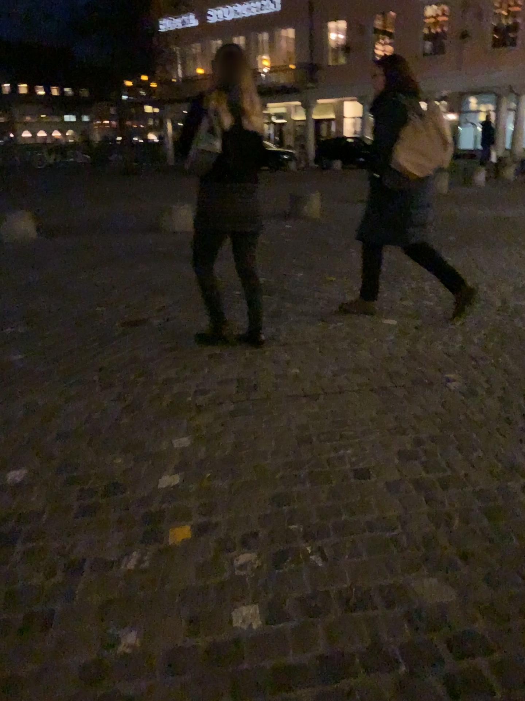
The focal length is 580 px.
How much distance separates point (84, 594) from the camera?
1.71 m

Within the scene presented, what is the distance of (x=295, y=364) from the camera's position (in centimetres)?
330

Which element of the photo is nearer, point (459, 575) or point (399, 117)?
point (459, 575)

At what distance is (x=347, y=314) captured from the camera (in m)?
4.11

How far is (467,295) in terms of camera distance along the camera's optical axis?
4.48m

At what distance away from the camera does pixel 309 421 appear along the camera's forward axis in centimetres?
263

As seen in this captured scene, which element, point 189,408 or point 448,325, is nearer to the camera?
point 189,408

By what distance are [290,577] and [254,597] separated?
4.9 inches

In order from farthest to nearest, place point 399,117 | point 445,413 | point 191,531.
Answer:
1. point 399,117
2. point 445,413
3. point 191,531

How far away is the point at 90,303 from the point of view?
495 centimetres

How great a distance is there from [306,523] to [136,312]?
2987 mm

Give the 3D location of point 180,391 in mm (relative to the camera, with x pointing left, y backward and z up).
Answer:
(424, -3039, -255)

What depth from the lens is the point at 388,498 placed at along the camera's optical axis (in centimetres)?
204

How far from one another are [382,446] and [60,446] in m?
1.41

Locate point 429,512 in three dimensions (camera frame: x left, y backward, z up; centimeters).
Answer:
(-56, -195, -57)

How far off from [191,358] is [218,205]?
912 mm

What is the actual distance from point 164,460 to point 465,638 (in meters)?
1.33

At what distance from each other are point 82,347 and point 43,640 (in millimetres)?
2482

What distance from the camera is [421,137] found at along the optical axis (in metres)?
3.41

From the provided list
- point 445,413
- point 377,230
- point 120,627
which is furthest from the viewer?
point 377,230

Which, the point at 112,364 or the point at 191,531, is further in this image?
the point at 112,364

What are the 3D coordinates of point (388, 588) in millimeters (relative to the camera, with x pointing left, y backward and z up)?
(-359, -1639, -694)

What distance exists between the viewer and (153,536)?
194cm
